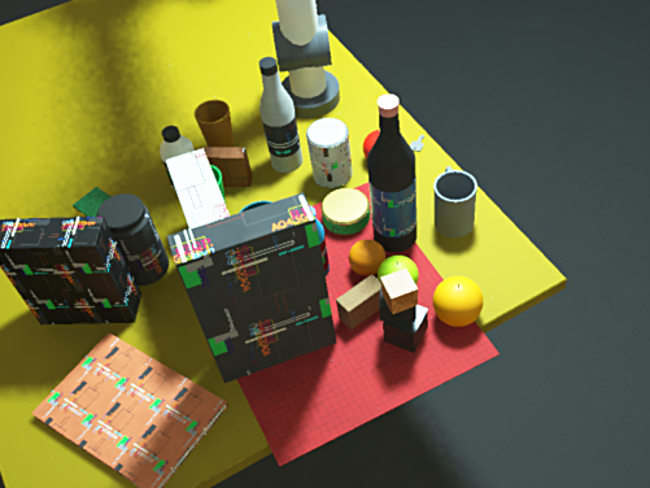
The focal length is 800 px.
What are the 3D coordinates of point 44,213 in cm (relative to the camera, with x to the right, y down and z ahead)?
(-51.2, -5.5, 150.0)

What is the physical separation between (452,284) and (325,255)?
219 millimetres

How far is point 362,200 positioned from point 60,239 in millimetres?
499

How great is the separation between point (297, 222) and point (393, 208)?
287 millimetres

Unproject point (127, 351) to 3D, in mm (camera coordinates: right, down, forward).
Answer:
(-309, 169, 1272)

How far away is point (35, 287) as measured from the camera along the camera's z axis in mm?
1255

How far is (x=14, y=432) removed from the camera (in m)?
1.216

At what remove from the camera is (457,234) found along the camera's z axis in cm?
135.7

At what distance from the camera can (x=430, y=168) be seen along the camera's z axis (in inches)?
58.05

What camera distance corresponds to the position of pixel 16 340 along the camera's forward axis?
1.324 meters

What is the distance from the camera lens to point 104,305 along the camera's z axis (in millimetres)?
1285

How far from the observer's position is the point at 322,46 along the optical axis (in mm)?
1481

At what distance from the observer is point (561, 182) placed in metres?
2.534

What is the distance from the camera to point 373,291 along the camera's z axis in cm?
124.5

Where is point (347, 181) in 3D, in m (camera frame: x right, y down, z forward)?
(0.041, -0.115, 1.462)

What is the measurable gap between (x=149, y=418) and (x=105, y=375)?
11.1 centimetres
